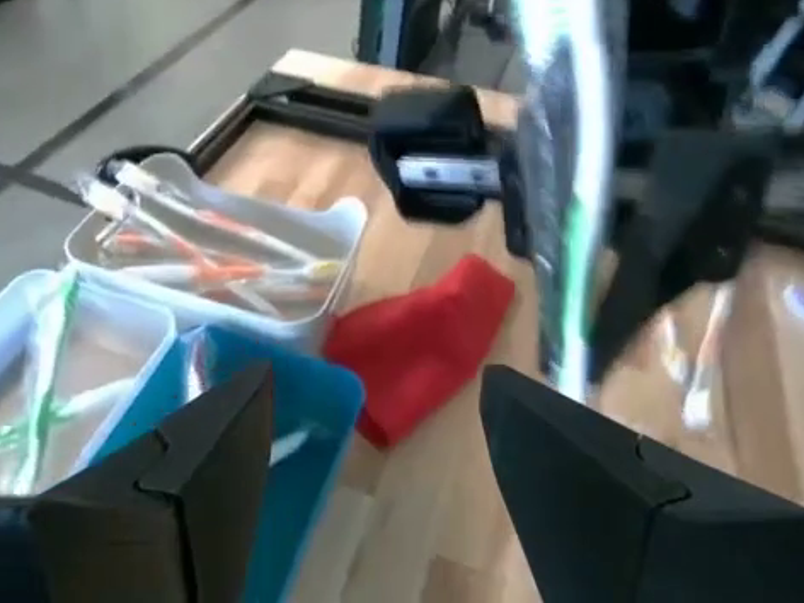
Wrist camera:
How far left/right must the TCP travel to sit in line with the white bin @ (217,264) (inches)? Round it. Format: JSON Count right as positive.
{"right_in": -4}
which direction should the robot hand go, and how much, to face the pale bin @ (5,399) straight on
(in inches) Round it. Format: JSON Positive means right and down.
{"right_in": -9, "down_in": 5}
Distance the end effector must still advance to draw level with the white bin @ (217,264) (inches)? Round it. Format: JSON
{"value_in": 12}
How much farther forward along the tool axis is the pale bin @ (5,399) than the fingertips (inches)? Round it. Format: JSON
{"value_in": 9}
